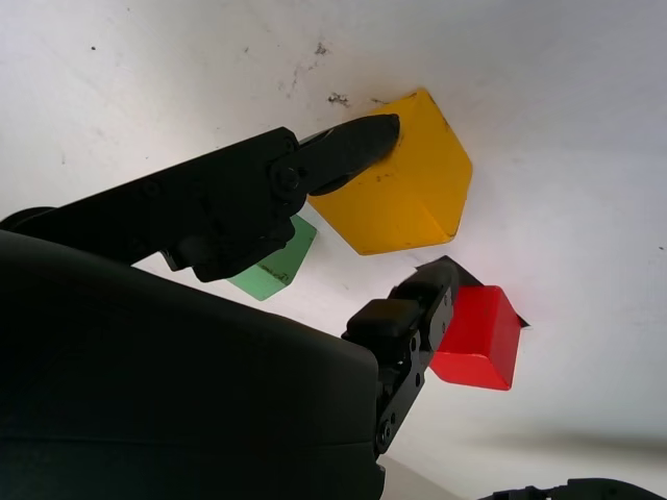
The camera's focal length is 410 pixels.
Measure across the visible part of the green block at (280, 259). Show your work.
Physical size ≈ 6.4 cm
Edge pixels: (246, 293), (315, 227)
Size in pixels = √((315 - 246)² + (293 - 227)²) = 95 px
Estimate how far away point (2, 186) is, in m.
0.447
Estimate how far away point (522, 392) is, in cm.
35.8
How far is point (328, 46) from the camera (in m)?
0.169
